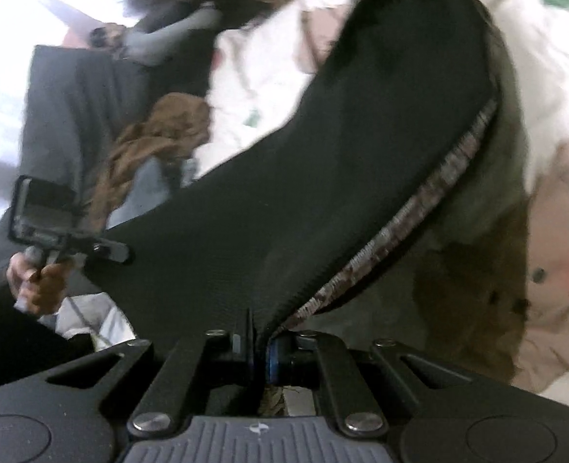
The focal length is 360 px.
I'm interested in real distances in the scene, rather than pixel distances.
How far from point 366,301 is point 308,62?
1.264 feet

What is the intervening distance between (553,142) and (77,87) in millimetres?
1024

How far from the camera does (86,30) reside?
0.867 meters

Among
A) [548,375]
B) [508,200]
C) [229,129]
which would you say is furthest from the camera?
[229,129]

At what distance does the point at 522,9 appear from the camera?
26.5 centimetres

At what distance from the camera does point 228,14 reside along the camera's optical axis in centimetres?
81.9

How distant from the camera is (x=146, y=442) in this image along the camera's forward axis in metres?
0.049

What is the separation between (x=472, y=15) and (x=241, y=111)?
470 mm

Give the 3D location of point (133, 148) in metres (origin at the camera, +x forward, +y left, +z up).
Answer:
(0.724, 0.328, 0.181)

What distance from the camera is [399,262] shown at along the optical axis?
12.68 inches

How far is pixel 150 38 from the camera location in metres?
0.786

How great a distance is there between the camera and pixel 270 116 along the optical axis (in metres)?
0.583

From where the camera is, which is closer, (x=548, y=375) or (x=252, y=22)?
(x=548, y=375)

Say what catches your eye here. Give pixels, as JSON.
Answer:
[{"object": "patterned-trim", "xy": [410, 213]}]

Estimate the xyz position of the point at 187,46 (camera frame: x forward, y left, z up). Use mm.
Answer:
(784, 233, 455)

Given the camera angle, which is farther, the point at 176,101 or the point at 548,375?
the point at 176,101

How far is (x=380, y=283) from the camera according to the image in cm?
33.4

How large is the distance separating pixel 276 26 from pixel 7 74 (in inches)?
32.27
